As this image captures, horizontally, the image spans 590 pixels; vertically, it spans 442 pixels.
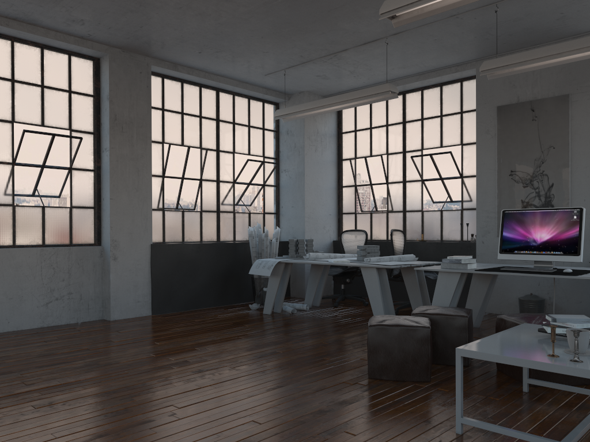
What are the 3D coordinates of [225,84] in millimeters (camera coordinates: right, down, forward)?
(-998, -2163, 7342)

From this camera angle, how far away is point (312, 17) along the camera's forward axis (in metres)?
5.26

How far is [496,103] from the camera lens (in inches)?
254

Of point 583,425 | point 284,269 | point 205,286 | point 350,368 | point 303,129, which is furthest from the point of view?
point 303,129

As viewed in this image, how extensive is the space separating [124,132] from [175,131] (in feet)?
3.09

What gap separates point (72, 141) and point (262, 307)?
3219 mm

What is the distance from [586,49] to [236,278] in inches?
200

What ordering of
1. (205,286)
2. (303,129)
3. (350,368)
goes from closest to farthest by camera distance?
(350,368) < (205,286) < (303,129)

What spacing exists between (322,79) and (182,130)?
2146mm

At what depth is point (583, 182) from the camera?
5.78 meters

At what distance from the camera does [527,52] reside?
4.67 m

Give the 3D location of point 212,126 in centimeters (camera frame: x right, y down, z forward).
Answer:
(-120, -159, 747)

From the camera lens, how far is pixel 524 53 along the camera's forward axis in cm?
469

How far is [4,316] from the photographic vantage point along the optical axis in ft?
17.7

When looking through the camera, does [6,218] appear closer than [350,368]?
No

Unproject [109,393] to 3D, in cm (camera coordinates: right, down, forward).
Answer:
(-121, 104, 333)

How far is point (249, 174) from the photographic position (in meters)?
7.80

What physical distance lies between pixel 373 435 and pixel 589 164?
15.2 ft

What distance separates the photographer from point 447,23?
5428mm

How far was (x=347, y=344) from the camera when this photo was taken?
15.6ft

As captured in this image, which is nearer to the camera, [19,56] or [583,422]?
[583,422]

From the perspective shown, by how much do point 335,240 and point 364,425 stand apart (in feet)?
19.0

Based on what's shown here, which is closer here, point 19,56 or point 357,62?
point 19,56
